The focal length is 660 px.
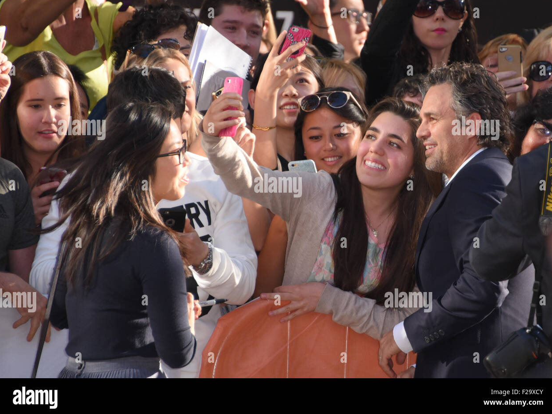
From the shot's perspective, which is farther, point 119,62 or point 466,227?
point 119,62

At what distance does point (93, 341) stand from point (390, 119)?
70.8 inches

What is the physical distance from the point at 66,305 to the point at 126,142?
579mm

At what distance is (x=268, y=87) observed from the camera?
3284mm

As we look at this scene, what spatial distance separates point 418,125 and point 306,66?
0.96m

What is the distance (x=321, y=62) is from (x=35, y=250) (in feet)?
6.90

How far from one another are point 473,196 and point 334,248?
729mm

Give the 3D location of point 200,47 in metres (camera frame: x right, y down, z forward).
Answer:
(-0.39, -0.83, 3.45)

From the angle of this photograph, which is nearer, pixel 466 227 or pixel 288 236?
pixel 466 227

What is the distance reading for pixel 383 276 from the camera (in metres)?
2.97

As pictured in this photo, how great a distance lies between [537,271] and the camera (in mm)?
2015

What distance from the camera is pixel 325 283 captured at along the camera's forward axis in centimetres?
297

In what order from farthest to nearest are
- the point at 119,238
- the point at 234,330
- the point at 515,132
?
the point at 515,132 > the point at 234,330 > the point at 119,238

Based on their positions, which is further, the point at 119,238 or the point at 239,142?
the point at 239,142

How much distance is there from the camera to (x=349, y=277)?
2968 mm

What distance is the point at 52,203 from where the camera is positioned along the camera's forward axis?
9.43 feet

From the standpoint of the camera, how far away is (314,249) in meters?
3.02

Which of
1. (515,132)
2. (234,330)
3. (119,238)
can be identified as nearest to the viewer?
(119,238)

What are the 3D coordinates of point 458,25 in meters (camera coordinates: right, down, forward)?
(1.11, -1.11, 4.05)

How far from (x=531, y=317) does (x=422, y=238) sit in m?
0.65

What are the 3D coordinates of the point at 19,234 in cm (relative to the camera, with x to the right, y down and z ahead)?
(-111, 12, 286)

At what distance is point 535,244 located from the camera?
1985 mm

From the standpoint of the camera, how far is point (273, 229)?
319 centimetres
